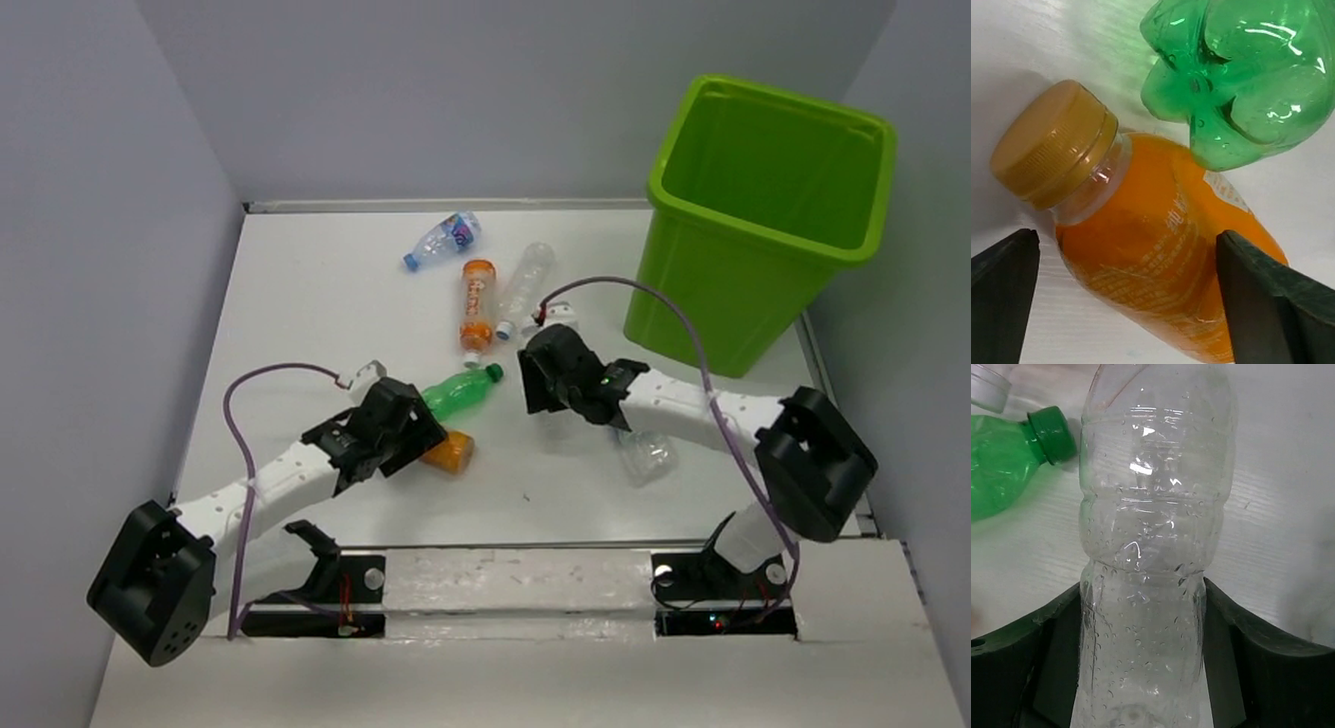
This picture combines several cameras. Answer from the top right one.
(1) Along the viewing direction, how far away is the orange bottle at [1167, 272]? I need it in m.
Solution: 0.123 meters.
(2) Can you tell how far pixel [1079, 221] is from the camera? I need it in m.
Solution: 0.121 meters.
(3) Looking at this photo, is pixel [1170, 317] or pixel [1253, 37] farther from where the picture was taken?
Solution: Pixel [1170, 317].
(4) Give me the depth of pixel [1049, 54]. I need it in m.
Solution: 0.142 meters.
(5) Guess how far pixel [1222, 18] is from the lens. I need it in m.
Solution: 0.107 meters.
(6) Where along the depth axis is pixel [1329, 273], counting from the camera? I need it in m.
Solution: 0.284 meters.
